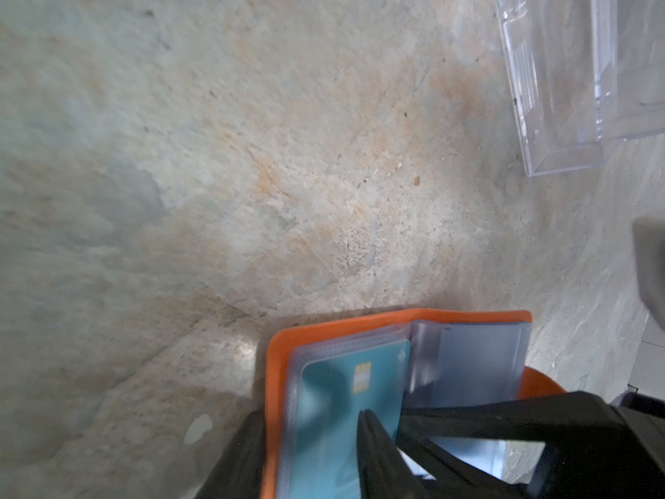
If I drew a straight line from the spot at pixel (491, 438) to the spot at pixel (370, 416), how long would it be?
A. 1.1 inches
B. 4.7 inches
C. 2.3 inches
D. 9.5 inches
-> C
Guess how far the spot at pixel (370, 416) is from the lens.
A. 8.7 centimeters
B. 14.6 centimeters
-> A
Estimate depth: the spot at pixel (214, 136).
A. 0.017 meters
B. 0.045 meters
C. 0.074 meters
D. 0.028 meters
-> C
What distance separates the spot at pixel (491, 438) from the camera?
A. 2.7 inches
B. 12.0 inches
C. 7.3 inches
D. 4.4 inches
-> D
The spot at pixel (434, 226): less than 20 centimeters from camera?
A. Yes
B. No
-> A
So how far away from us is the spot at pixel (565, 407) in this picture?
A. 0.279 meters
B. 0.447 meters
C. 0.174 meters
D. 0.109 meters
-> D
